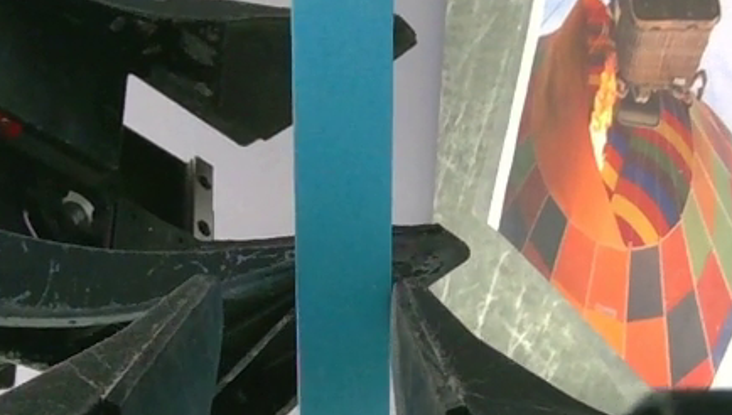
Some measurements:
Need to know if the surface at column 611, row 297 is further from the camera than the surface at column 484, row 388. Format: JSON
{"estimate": true}
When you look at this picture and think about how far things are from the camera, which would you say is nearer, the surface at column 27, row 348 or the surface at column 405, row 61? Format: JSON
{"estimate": "surface at column 27, row 348"}
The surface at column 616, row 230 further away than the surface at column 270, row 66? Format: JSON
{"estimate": true}
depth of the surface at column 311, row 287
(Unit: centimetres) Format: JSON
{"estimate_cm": 13.9}
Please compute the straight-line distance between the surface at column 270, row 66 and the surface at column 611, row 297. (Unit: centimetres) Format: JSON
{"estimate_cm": 40.8}
